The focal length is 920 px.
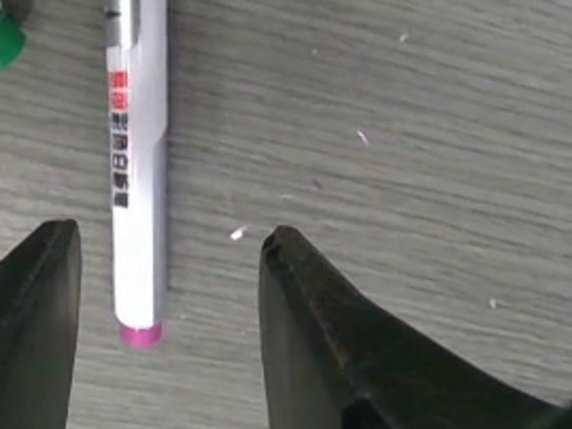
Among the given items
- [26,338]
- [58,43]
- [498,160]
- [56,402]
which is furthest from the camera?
[498,160]

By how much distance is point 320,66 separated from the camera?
165mm

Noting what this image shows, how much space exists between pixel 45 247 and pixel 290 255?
0.034m

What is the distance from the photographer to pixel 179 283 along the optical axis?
0.196m

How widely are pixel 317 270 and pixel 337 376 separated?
0.118ft

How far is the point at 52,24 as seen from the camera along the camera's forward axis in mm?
153

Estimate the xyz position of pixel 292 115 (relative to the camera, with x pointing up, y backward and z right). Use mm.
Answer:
(18, -171, 1)

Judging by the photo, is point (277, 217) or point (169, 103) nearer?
point (169, 103)

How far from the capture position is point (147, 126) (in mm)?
156

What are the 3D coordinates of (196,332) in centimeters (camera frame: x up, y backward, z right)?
(-2.6, -20.6, -2.0)

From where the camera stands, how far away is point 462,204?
0.625 ft

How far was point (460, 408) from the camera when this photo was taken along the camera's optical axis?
77mm

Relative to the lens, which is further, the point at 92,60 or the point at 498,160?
the point at 498,160

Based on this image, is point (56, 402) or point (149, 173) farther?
point (149, 173)

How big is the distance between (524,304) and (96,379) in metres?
0.097

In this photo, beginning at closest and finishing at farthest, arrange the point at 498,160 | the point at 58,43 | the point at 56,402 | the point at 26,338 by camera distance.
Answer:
1. the point at 26,338
2. the point at 56,402
3. the point at 58,43
4. the point at 498,160

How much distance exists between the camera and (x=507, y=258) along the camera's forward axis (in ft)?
0.663

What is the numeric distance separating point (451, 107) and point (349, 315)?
81 mm

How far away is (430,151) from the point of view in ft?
0.593

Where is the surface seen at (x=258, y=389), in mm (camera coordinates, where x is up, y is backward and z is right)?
(-41, -222, -7)

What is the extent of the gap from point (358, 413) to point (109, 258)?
12.3 cm

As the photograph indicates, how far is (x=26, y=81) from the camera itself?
0.159m
